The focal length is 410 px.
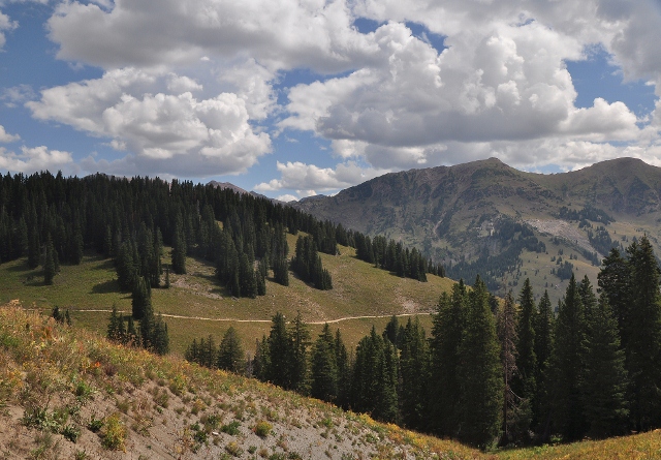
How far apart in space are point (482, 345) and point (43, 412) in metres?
32.6

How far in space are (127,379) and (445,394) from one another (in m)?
32.4

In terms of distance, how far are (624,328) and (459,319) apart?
1378cm

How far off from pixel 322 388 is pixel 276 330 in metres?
10.8

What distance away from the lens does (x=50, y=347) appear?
11.7 m

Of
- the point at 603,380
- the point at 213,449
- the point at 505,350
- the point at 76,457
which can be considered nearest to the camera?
the point at 76,457

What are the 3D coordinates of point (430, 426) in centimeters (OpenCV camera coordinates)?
(1058, 2084, 4372)

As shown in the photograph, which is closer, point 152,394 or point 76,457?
point 76,457

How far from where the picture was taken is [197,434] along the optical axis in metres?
12.7

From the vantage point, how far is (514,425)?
126ft

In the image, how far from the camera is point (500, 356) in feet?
127

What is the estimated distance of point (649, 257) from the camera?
1348 inches

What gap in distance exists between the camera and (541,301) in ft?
159

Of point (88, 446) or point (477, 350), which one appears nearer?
point (88, 446)

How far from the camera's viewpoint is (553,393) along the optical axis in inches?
1435

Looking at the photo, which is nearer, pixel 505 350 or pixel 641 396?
pixel 641 396

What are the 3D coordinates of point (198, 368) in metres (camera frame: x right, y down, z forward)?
(-5.84, 6.14, 18.27)

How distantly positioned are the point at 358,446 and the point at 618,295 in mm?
33288

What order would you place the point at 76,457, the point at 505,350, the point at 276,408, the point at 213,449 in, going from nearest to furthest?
the point at 76,457, the point at 213,449, the point at 276,408, the point at 505,350

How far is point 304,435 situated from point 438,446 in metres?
10.2

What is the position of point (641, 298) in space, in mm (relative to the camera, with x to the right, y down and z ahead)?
(25360, 5551, 33531)

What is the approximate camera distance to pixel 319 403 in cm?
2175

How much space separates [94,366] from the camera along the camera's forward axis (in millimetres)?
12266
